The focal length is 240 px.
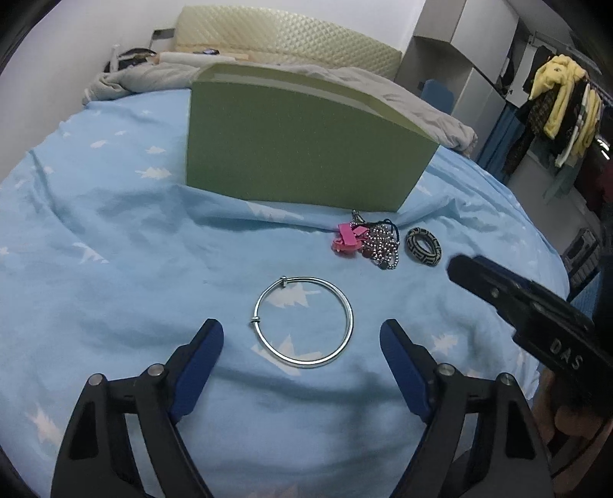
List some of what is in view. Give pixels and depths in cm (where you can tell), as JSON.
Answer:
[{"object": "black-and-tan patterned ring", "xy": [423, 251]}, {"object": "green box", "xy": [302, 153], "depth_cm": 19.1}, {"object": "silver bangle", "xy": [303, 323]}, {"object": "blue sheet", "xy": [114, 238], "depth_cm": 13.8}]

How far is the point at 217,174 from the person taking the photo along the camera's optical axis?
18.6 cm

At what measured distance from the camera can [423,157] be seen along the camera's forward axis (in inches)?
8.36

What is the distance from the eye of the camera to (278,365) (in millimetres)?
125

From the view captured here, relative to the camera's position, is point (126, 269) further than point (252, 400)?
Yes

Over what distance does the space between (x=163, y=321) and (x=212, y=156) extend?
13.2 cm

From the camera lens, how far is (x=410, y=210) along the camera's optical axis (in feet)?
0.86

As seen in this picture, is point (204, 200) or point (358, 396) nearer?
point (358, 396)

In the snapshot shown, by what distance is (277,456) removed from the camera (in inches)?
3.45

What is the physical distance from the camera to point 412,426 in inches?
4.35

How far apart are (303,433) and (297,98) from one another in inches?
8.71

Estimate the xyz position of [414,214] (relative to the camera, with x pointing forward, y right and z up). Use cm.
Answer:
(26.3, 13.8, 5.3)

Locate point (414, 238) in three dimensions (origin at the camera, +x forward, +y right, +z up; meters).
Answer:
(0.229, 0.118, 0.021)

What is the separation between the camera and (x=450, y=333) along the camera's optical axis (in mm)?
162

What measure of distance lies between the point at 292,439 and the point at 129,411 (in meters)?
0.08

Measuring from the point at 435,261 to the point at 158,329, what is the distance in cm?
24.9

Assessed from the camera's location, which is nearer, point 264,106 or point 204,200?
point 264,106

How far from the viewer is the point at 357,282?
18.1cm
